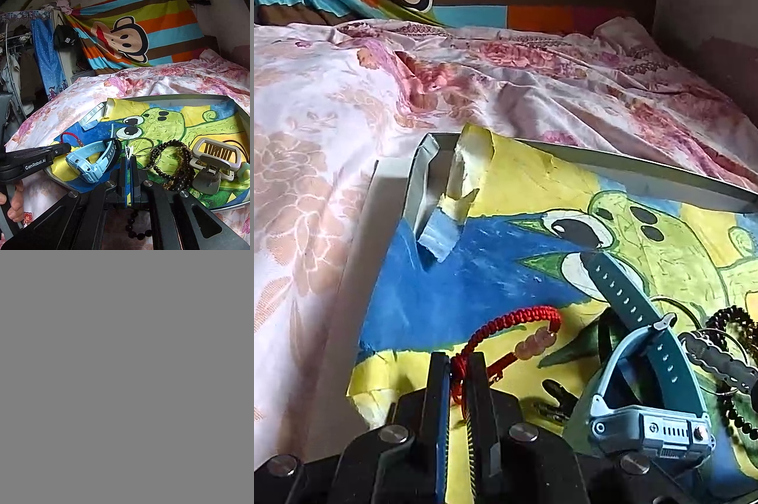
I'm wondering how far pixel (679, 452) is from pixel (436, 444). (Unit: mm)
about 77mm
What's the z-distance of pixel (576, 255) from the camera? (Unit: mm)
about 222mm
Quick one: depth of pixel (276, 343)? (Unit: mm)
about 112mm
Would you say pixel (679, 452) or pixel (436, 444) is farther from the camera?
pixel (679, 452)
Where along the depth axis is pixel (700, 142), counting from the camera? (Unit: mm)
about 646mm
Less than 80mm between the lens and pixel (435, 492)? Answer yes or no.
yes
What depth does the camera see pixel (696, 90) at? (Unit: mm)
about 945mm
